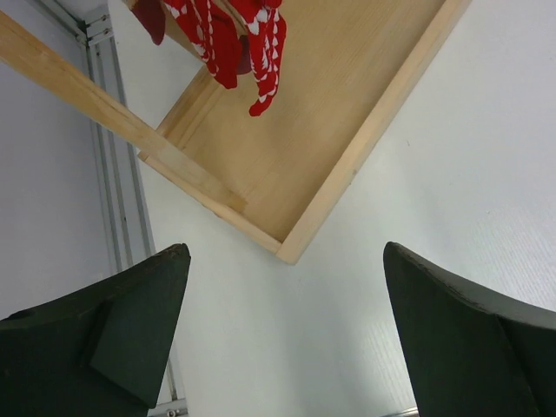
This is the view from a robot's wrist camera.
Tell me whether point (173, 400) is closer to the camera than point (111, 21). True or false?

True

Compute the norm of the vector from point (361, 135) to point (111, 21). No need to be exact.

Approx. 47 centimeters

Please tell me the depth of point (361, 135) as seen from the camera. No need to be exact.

Approx. 37 centimeters

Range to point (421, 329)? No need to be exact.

Approx. 11 centimeters

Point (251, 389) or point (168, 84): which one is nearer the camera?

Point (251, 389)

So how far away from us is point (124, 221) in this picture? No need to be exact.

Approx. 49 centimeters

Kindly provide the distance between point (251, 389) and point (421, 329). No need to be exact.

Approx. 33 centimeters

